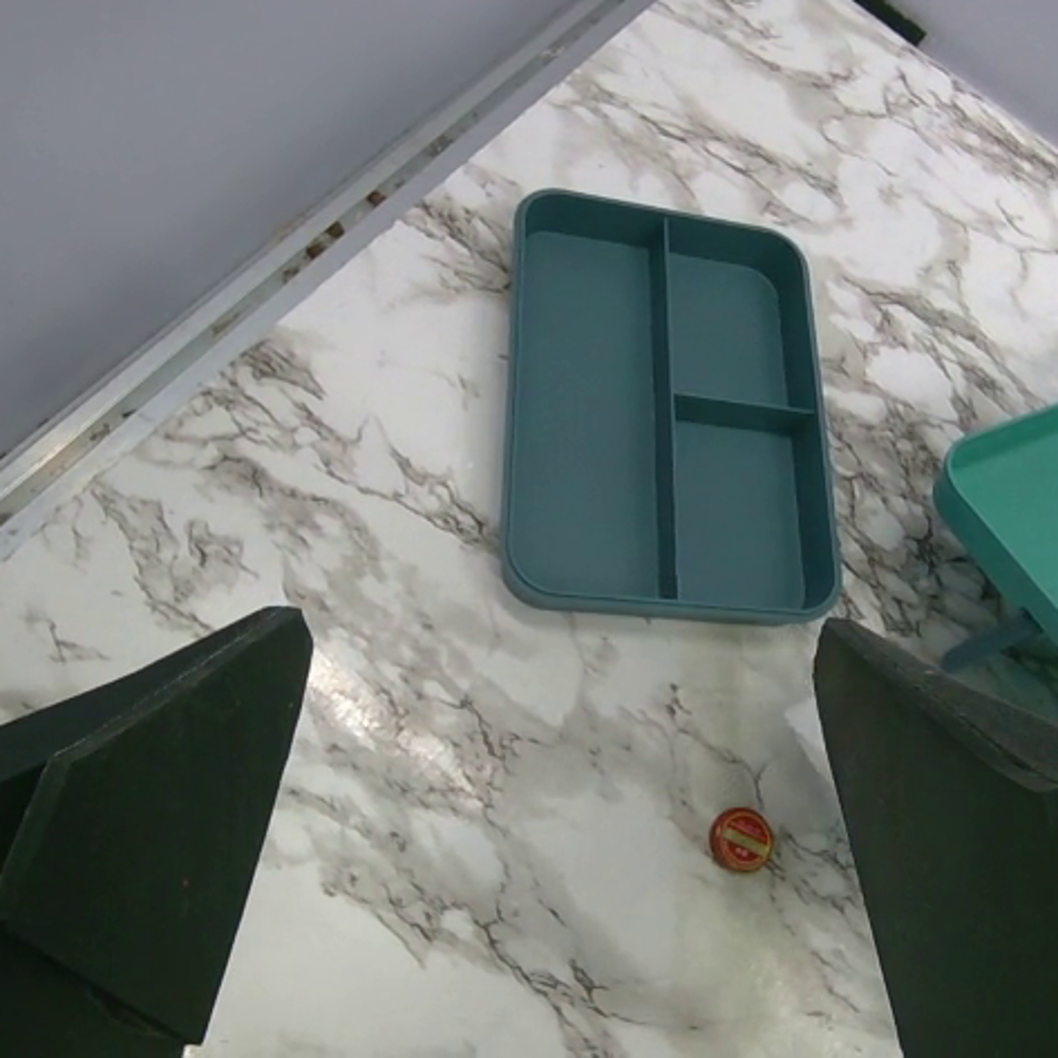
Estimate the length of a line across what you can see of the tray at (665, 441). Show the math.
True size ≈ 15.3 cm
Opposite edges: (510, 400), (821, 413)
Size in pixels = √((821 − 510)² + (413 − 400)²) = 311 px
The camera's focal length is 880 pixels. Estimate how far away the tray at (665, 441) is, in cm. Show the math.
Depth = focal length × true size ÷ size in pixels = 880 × 15.3 ÷ 311 = 43.3 cm
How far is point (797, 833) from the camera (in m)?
0.380
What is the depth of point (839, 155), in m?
0.541
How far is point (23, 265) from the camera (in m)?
0.338
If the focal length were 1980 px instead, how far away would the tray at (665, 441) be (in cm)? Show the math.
Depth = focal length × true size ÷ size in pixels = 1980 × 15.3 ÷ 311 = 97.4 cm
